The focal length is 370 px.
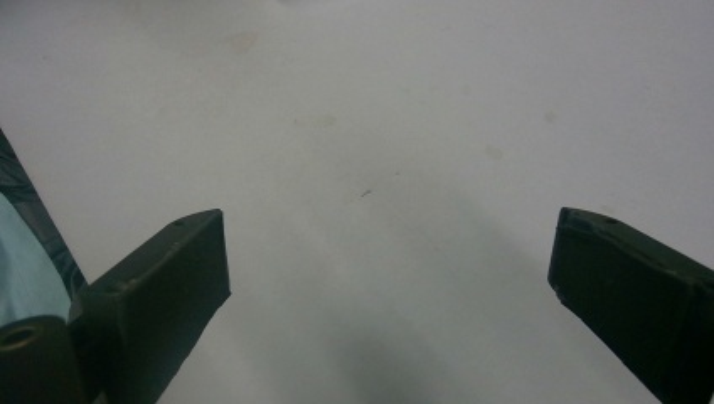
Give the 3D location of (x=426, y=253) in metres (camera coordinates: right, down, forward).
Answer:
(0.031, 0.023, 0.160)

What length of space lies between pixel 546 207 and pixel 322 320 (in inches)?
4.49

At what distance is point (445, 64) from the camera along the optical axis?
219 mm

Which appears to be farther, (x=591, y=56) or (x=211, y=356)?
(x=591, y=56)

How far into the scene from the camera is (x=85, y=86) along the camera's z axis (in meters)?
0.217

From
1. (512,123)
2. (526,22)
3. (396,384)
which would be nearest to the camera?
(396,384)

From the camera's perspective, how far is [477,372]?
0.449 feet

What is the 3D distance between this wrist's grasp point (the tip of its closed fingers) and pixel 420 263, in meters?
0.053

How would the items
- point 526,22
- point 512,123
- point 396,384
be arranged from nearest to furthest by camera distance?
point 396,384
point 512,123
point 526,22

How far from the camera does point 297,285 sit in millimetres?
155

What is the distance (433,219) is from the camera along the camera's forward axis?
0.168m

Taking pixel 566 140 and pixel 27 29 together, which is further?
pixel 27 29

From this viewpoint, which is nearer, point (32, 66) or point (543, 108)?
point (543, 108)

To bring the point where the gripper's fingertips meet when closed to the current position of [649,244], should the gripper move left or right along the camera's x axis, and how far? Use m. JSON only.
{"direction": "right", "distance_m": 0.050}

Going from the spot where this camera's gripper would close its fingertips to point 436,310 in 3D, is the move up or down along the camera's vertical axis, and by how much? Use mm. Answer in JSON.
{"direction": "down", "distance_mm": 38}

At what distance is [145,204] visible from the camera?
0.176 meters

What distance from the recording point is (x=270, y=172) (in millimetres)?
183

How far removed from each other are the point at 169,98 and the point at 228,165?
0.065 meters

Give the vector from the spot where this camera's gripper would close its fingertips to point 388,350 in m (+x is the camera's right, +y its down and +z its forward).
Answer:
(0.003, 0.051, 0.029)

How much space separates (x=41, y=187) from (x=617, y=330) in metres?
0.240

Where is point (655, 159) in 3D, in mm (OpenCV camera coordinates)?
(150, -21, 182)

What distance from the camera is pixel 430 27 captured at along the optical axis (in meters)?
0.237

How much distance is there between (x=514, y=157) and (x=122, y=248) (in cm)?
19.2

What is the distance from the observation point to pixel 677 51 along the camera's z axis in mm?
219

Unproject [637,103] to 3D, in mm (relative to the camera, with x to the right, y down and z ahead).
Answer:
(155, -54, 200)

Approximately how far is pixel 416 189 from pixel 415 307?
5.6 centimetres

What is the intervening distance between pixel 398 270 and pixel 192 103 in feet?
0.490
